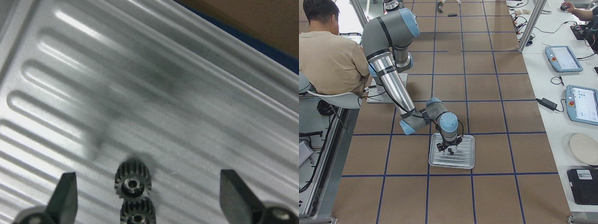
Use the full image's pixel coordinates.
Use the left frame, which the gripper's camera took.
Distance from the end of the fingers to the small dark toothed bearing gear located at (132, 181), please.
9 mm.
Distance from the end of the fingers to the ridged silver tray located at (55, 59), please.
88 mm.
